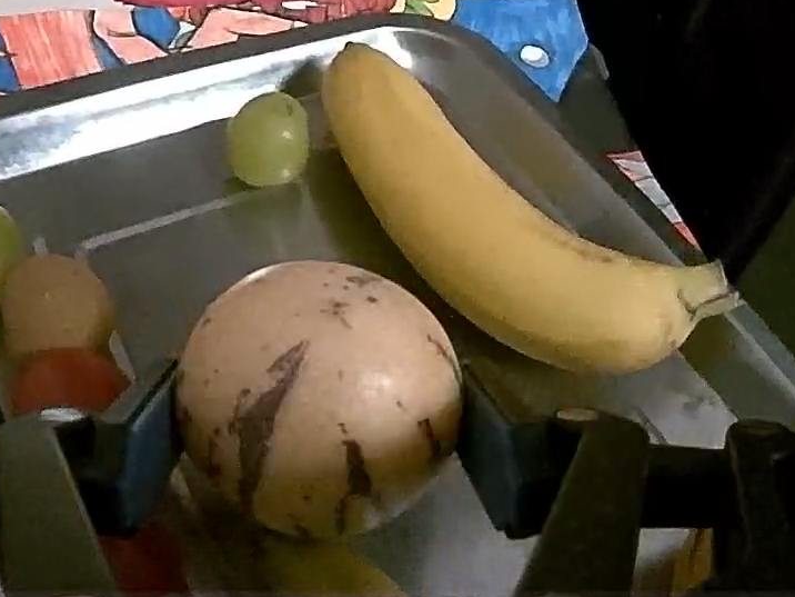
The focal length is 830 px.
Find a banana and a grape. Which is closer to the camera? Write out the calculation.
Banana: at (561, 299), depth ≈ 18.2 cm
Grape: at (270, 133), depth ≈ 22.5 cm
Depths: 18.2 < 22.5
Answer: banana
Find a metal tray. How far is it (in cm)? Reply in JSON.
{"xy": [110, 173], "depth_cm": 23.1}
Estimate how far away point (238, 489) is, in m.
0.123
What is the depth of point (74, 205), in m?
0.221
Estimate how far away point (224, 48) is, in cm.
26.0
